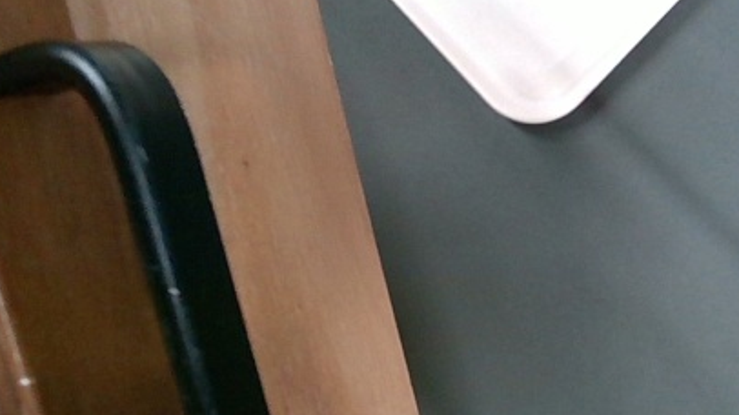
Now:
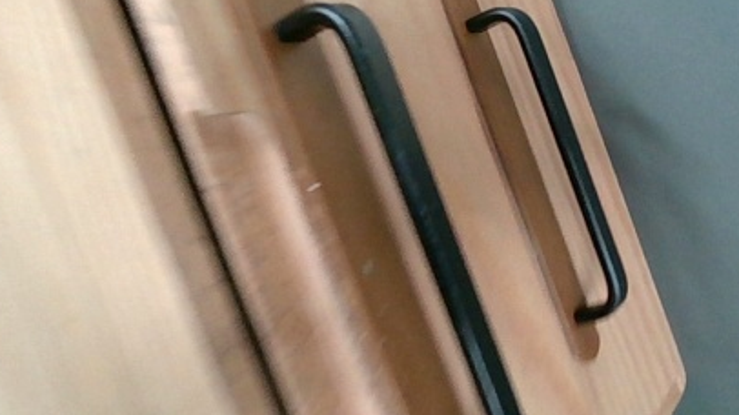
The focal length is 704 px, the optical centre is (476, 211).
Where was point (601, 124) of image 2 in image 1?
hidden
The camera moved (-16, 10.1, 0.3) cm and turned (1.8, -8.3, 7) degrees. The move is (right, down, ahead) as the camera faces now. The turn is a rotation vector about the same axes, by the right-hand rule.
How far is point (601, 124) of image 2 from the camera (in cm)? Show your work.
Match in image 1: hidden, so can't triangulate
Estimated depth ≈ 47.7 cm
